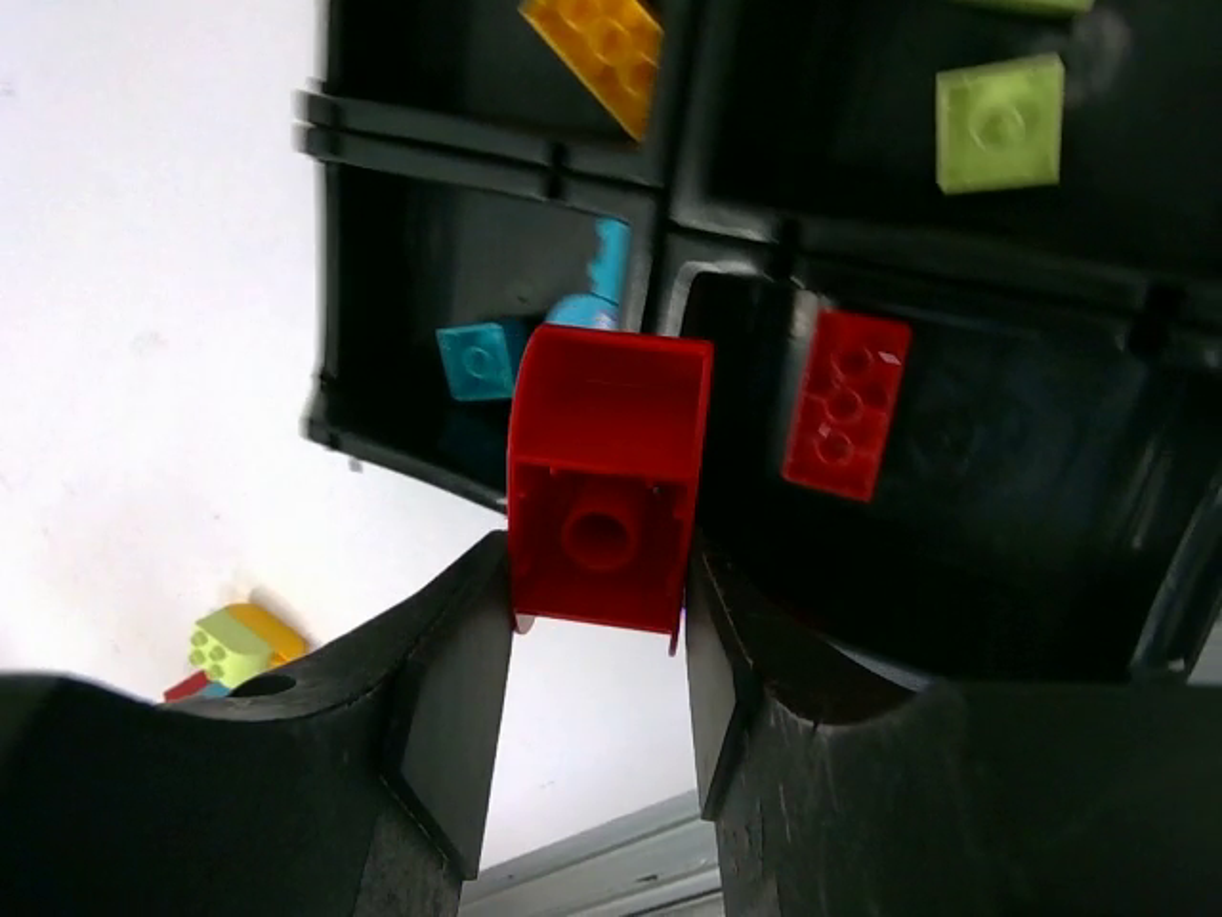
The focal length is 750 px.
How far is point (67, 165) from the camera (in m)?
0.440
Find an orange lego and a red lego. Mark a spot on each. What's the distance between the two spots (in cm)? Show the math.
Orange lego: pixel (608, 39), depth ≈ 26.0 cm
Red lego: pixel (854, 363), depth ≈ 25.8 cm
Difference across the image ≈ 14.2 cm
Depth difference = 26.0 - 25.8 = 0.2 cm
Total distance = sqrt(difference across the image^2 + depth difference^2) = sqrt(14.2^2 + 0.2^2) = 14.2 cm
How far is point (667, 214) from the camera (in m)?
0.214
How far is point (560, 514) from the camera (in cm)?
14.6
